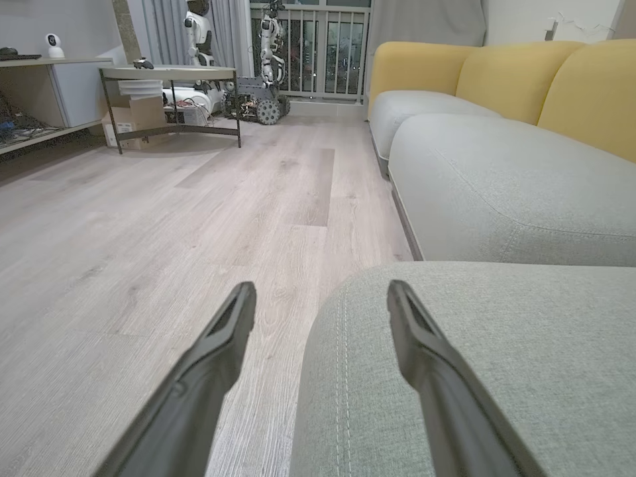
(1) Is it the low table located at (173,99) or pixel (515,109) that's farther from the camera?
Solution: The low table located at (173,99) is the farther one.
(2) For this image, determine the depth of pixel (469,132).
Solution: Its depth is about 1.02 m.
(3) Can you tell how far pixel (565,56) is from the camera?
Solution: It's roughly 1.27 m from the lens.
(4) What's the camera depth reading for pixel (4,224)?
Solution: Close to 1.15 m.
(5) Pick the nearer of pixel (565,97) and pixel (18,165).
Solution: Pixel (565,97).
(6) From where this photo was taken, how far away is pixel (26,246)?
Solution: It's 1.03 m away.
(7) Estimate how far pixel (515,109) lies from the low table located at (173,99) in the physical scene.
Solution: Roughly 2.11 m.
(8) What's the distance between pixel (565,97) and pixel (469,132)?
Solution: My estimate is 0.53 m.
